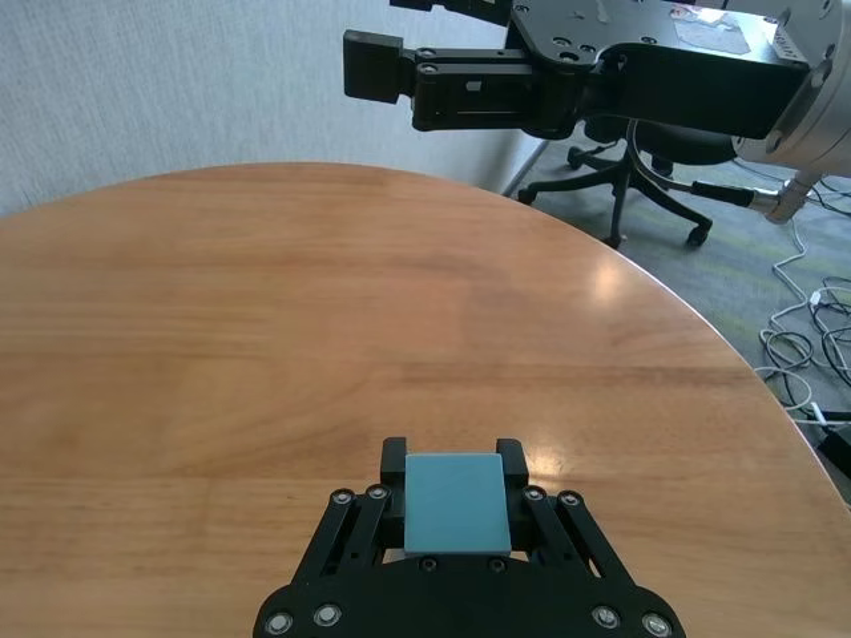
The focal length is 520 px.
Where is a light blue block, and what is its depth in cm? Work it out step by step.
Pixel: (456, 515)
Opposite edges: (406, 504), (505, 504)
Apparent size = 505 - 406 = 99 px
Actual size ≈ 2.7 cm
Distance = focal length · actual size / apparent size = 520 · 2.7 / 99 = 14.2 cm
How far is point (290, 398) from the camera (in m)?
0.287
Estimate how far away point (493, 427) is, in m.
0.281
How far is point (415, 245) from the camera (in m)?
0.390
